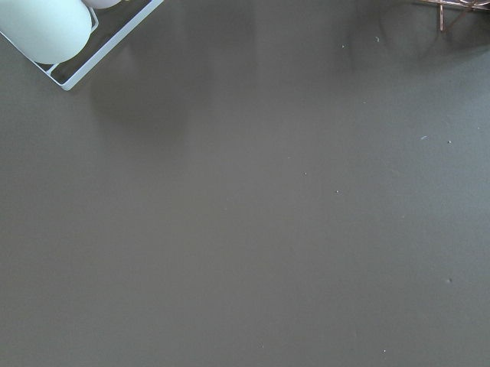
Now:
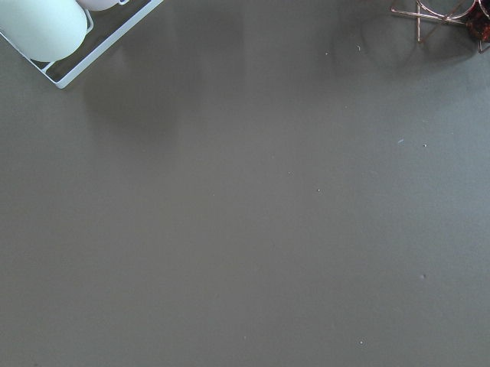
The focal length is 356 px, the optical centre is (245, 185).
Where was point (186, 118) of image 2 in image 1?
[197, 118]
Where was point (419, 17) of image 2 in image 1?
[441, 5]
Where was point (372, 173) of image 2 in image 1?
[393, 173]
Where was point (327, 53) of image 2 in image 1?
[344, 46]
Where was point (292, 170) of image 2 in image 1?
[309, 171]
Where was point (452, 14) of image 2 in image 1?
[479, 0]
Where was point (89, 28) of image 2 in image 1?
[94, 26]
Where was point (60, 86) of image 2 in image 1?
[66, 88]
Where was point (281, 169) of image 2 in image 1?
[297, 170]
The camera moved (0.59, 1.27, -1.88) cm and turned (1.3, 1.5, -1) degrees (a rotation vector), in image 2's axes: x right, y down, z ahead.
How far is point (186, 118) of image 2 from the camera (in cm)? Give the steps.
Same point in image 1: (197, 118)
Lens distortion: small
With the camera's turn undone = (197, 118) rotated by (-1.3, -1.5, 1) degrees = (189, 125)
Disparity in y = 125 − 118 = 7 px, too small to triangulate
Depth by eye ≈ 44.0 cm
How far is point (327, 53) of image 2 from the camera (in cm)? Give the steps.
Same point in image 1: (344, 46)
Lens distortion: small
With the camera's turn undone = (344, 46) rotated by (-1.3, -1.5, 1) degrees = (336, 58)
Disparity in x = 336 − 327 = 9 px, too small to triangulate
Depth by eye ≈ 47.2 cm
